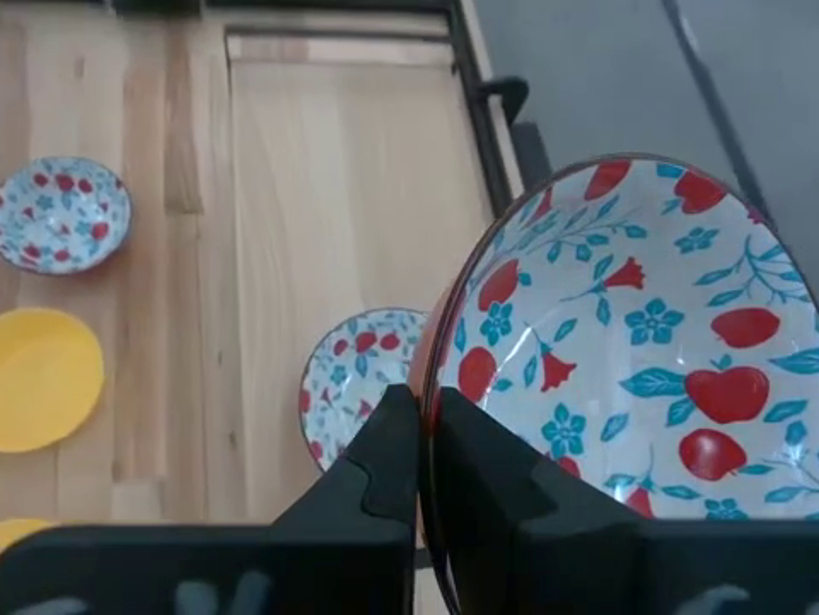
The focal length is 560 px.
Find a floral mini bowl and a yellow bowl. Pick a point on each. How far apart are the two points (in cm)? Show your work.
Floral mini bowl: pixel (58, 205), depth: about 53.2 cm
Yellow bowl: pixel (24, 368), depth: about 48.6 cm
Difference in the image plane: about 15.2 cm
Depth difference = 53.2 - 48.6 = 4.6 cm
Straight-line distance = sqrt(difference in the image plane^2 + depth difference^2) = sqrt(15.2^2 + 4.6^2) = 15.9 cm
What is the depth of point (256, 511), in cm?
34.5
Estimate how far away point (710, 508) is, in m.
0.15
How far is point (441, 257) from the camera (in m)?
0.43
